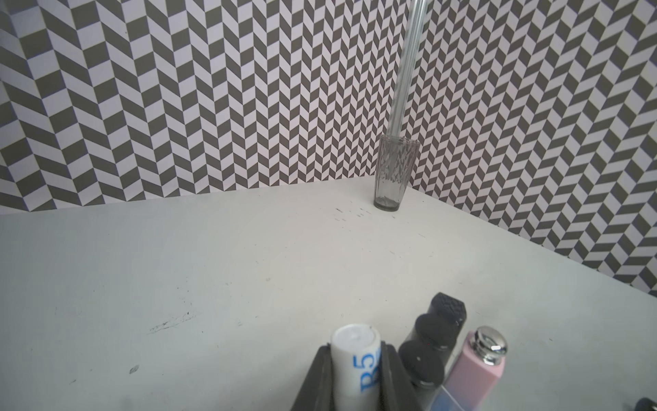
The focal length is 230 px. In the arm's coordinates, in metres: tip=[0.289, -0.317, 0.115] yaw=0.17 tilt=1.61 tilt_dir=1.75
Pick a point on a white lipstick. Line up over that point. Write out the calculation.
White lipstick: at (355, 360)
Spot straight below the gripper: (349, 351)
Error right in the picture: about 0.000 m
Error up in the picture: about -0.011 m
Picture right, in the arm's axes = (cos(yaw), sin(yaw)) = (cos(0.17), sin(0.17)) = (0.986, 0.169)
Picture up, in the arm's axes = (-sin(yaw), cos(yaw)) = (-0.169, 0.986)
Move = error right * picture right + error up * picture up = 0.000 * (0.986, 0.169) + (-0.011) * (-0.169, 0.986) = (0.002, -0.011) m
New position = tip + move = (0.289, -0.317) + (0.002, -0.011) = (0.291, -0.328) m
Distance to move = sqrt(0.002^2 + (-0.011)^2) = 0.011 m
Already lined up (within 0.02 m)? 0.011 < 0.02, so yes
